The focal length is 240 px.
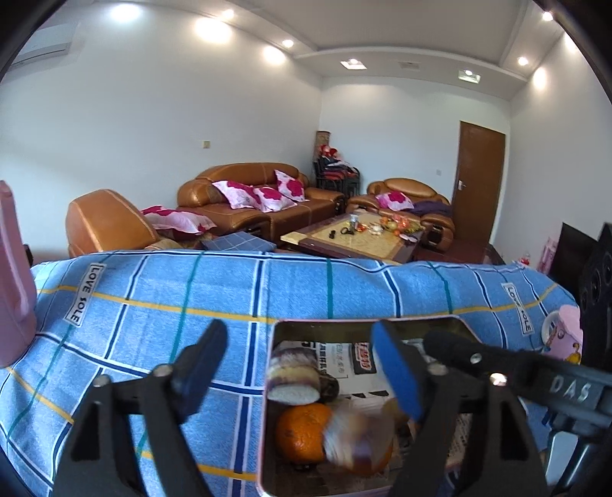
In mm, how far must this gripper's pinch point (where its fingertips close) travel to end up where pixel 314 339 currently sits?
92

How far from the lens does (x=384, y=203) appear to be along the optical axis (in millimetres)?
3010

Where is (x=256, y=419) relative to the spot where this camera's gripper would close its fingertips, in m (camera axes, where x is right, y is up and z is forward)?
(-0.033, -0.088, 0.020)

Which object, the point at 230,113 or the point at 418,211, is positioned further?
the point at 418,211

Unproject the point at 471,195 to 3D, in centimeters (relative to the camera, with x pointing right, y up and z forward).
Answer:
(286.8, 109.8, 300.3)

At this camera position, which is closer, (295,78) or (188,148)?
(188,148)

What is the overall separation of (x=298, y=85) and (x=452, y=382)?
13.930 ft

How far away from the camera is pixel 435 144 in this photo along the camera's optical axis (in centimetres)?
305.7

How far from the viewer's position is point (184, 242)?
118.6cm

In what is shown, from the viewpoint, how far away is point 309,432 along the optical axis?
113 millimetres

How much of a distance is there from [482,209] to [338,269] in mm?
4147

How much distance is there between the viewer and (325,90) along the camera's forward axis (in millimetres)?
3636

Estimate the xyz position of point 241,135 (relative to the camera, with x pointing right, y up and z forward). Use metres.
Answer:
(-0.724, 1.588, 2.583)

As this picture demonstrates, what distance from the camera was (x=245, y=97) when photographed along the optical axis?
7.847 feet

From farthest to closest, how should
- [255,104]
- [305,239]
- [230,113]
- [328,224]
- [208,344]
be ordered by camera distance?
[255,104], [230,113], [328,224], [305,239], [208,344]

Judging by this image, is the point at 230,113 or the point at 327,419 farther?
the point at 230,113

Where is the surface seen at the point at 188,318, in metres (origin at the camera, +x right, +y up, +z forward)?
(-0.113, -0.058, 0.215)

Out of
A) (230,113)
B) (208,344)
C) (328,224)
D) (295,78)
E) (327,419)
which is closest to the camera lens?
(208,344)

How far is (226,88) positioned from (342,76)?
2.56m

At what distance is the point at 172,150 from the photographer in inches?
74.94

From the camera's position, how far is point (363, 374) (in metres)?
0.19

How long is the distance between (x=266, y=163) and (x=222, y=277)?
289.6cm

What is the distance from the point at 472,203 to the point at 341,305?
162.11 inches

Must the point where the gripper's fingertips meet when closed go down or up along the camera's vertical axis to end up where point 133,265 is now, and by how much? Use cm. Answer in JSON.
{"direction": "up", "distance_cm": 2.9}

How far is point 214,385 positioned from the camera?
0.17m

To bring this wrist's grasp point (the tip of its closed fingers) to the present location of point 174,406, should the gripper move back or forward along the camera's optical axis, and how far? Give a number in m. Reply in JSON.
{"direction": "back", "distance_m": 0.071}

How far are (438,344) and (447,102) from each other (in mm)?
4453
